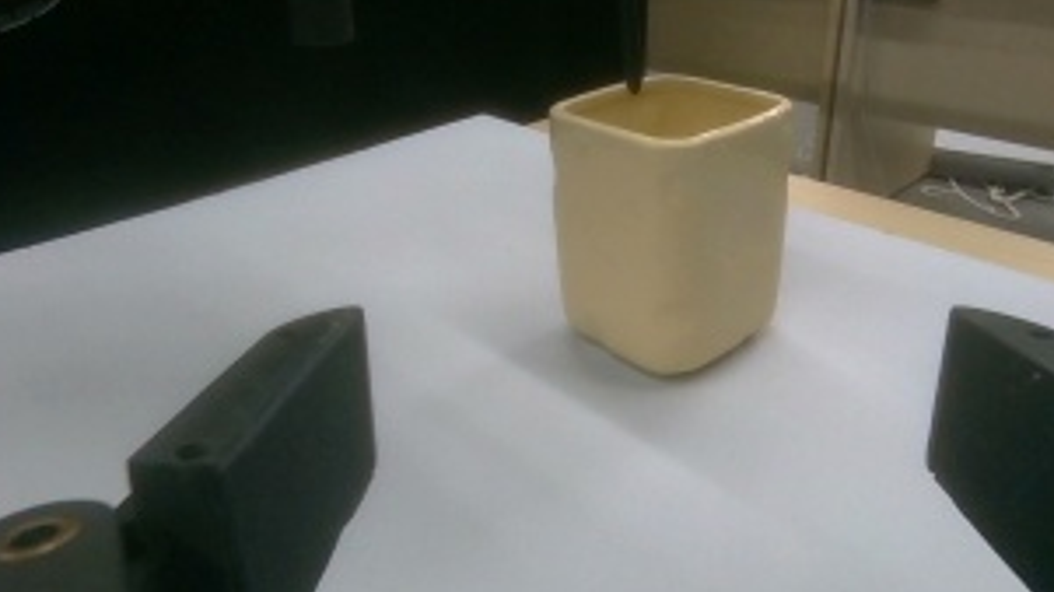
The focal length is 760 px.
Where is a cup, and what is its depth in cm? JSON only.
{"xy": [670, 152], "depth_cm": 28.0}
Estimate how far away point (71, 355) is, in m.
0.37
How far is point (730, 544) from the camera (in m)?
0.26
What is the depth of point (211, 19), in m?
0.78
